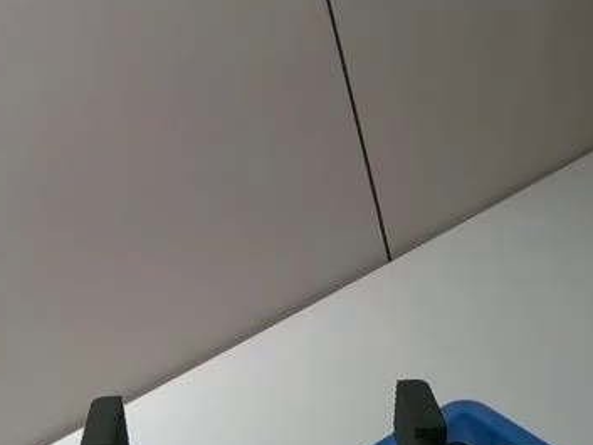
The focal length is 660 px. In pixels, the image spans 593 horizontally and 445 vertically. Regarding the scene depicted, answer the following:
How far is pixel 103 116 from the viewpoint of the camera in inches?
19.28

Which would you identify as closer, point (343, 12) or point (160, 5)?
point (160, 5)

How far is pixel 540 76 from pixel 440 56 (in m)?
0.139

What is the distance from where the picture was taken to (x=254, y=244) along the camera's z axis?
23.01 inches

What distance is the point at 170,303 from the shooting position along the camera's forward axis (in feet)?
1.805

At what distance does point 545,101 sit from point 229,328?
0.424m

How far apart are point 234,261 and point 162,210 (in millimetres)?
83

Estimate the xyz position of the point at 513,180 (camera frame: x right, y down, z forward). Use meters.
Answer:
(0.232, -0.046, 0.741)

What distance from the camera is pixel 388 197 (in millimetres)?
656

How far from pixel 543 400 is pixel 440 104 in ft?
1.040

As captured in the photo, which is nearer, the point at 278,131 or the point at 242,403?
the point at 242,403

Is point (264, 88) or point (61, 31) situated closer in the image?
point (61, 31)

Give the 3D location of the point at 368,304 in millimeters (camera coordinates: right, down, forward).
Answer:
(62, 72, 596)

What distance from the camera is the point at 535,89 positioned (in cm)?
72.7

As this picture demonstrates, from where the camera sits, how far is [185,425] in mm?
492

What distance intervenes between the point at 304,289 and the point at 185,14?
0.271 meters

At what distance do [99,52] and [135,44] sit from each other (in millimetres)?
29

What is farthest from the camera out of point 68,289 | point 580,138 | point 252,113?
point 580,138

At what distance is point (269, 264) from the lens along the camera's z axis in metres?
0.598

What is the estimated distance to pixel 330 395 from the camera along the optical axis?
19.45 inches

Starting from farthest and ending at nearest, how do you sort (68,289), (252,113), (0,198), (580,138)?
(580,138), (252,113), (68,289), (0,198)

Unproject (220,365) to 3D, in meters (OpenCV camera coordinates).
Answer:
(-0.064, 0.118, 0.554)

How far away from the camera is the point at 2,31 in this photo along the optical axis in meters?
0.440
